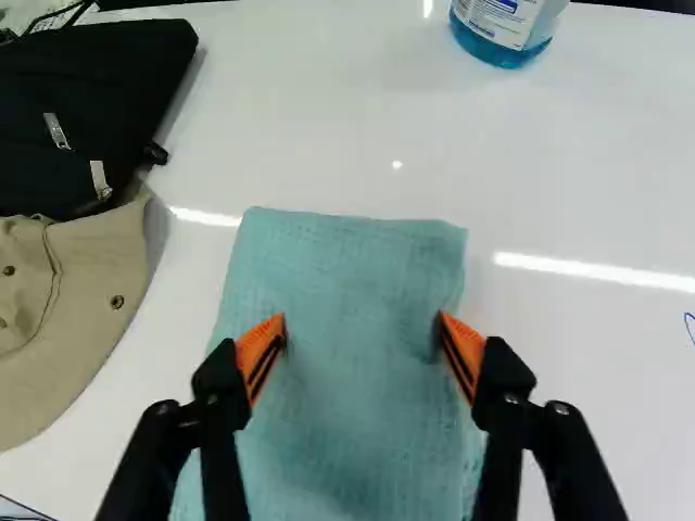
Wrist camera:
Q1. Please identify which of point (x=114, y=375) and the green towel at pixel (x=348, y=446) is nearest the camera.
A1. Going with the green towel at pixel (x=348, y=446).

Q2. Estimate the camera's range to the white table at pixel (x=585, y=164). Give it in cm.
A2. Looks like 22.7 cm.

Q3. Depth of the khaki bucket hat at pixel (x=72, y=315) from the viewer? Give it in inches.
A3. 8.3 in, roughly.

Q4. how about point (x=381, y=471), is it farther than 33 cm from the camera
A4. no

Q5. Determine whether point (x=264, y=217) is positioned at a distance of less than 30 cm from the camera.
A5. yes

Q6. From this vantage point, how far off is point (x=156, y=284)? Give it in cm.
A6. It's roughly 22.0 cm from the lens.

